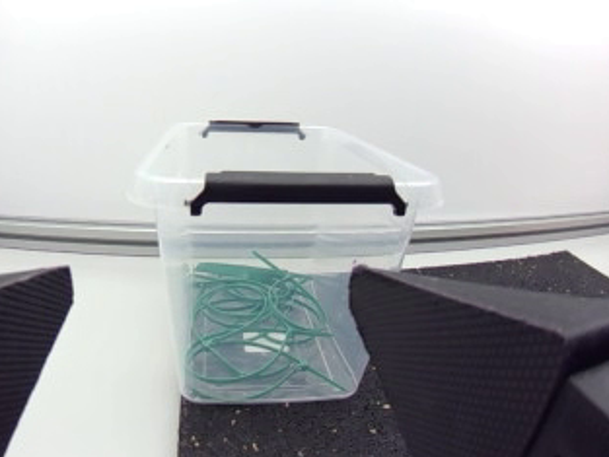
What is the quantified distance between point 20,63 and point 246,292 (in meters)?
0.50

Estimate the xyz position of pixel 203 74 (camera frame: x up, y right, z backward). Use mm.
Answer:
(209, -134, -561)

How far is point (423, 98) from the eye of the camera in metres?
0.65

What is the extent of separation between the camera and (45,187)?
56.0 centimetres

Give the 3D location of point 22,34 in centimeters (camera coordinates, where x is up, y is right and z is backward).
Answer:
(26.7, -38.8, -47.8)

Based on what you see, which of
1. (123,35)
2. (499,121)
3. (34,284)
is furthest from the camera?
(499,121)

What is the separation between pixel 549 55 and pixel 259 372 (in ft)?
2.42

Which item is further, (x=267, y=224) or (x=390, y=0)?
(x=390, y=0)

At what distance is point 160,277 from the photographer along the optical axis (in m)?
0.53

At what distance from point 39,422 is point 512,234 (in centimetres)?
73.5

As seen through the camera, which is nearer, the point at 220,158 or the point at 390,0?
the point at 220,158

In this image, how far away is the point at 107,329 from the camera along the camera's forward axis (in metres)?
0.40

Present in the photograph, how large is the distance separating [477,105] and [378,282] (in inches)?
26.41

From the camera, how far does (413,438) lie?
0.08 metres

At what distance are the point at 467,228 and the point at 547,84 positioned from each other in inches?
12.26

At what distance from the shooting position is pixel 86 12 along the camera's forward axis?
1.618 feet

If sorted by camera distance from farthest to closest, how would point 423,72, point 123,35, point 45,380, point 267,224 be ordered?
point 423,72 > point 123,35 > point 45,380 > point 267,224

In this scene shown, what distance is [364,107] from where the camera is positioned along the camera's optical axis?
0.63 meters

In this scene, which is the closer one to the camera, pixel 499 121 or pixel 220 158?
pixel 220 158

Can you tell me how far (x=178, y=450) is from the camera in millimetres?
260

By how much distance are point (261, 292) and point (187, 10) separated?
0.44m

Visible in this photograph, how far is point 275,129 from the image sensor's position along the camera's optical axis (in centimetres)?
49.5

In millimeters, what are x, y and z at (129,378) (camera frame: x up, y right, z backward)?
(-131, -140, -337)
